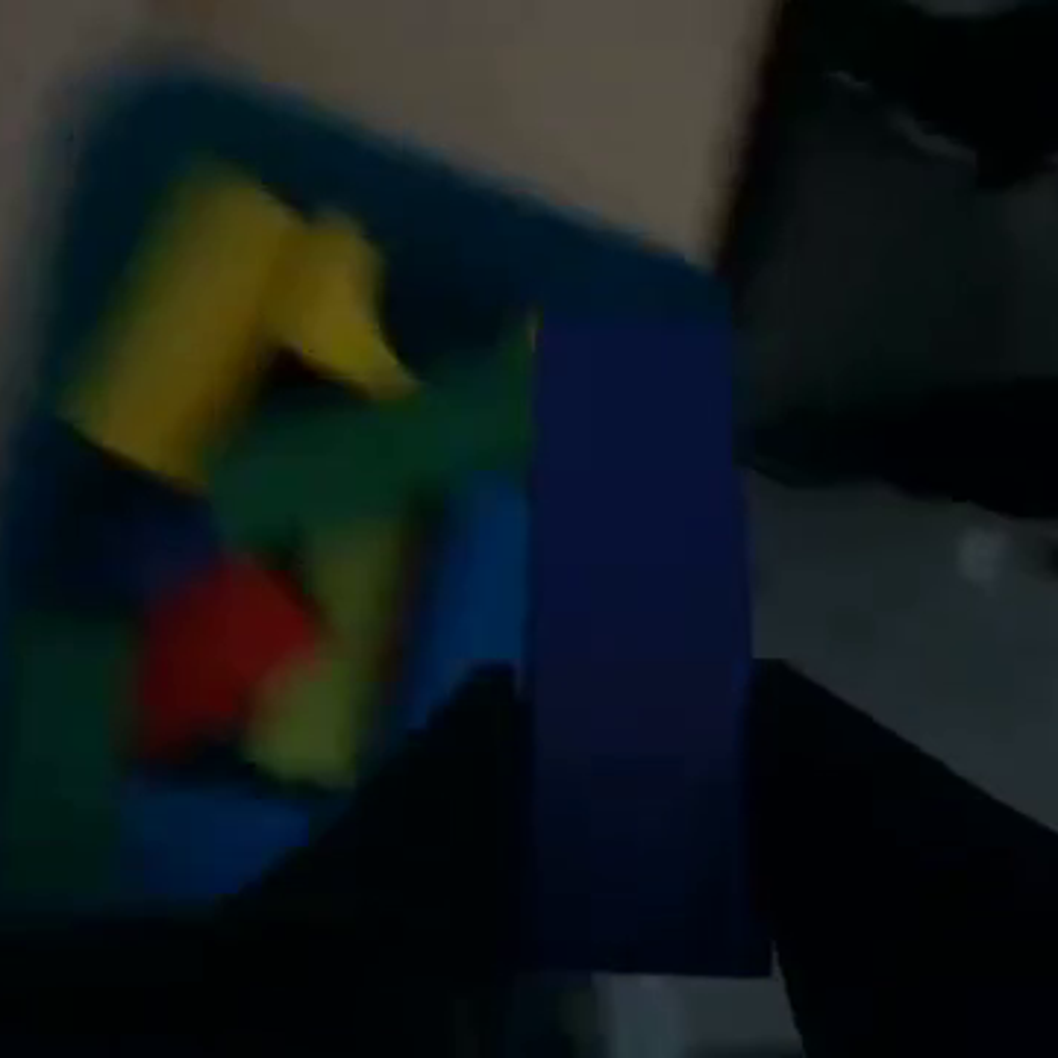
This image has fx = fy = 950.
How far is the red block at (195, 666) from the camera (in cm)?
20.4
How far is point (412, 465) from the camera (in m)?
0.193
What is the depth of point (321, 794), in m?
0.225
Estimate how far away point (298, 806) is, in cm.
22.3
